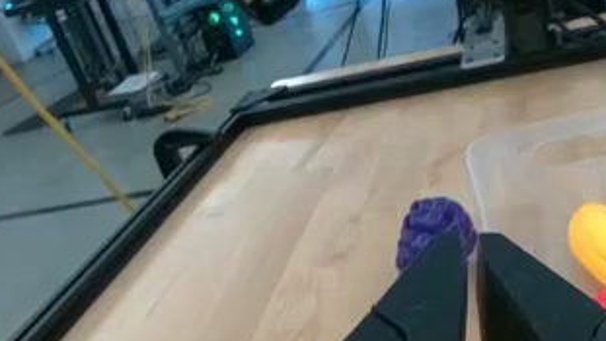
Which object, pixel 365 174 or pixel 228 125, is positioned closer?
pixel 365 174

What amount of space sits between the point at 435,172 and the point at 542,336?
1.511 feet

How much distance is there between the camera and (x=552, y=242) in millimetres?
383

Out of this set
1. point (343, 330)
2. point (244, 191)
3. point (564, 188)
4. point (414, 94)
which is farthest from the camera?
point (414, 94)

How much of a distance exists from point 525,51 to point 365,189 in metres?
0.28

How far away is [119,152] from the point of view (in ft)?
11.58

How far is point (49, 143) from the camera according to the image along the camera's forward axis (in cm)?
416.9

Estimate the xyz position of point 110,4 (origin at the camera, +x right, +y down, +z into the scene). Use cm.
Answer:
(-111.7, -98.4, 396.6)

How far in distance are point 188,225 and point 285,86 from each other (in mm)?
287

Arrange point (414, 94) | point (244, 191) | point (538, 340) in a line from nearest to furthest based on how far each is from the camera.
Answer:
1. point (538, 340)
2. point (244, 191)
3. point (414, 94)

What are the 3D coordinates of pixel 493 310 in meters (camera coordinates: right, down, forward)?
(0.027, 0.020, 0.087)

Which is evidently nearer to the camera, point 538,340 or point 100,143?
point 538,340

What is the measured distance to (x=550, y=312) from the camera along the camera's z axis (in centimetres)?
7.2

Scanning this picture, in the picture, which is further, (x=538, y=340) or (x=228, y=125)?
(x=228, y=125)

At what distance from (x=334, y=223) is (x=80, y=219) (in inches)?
101.98

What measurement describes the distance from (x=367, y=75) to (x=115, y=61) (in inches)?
137.48

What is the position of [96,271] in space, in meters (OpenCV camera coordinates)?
(-0.158, 0.079, 0.533)

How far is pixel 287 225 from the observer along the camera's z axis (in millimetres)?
523

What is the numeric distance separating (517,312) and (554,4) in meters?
0.66

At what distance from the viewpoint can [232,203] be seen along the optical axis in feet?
1.96

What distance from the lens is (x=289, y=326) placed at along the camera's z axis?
1.321 ft

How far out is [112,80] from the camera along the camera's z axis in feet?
13.16

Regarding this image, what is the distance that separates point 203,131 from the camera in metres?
0.73
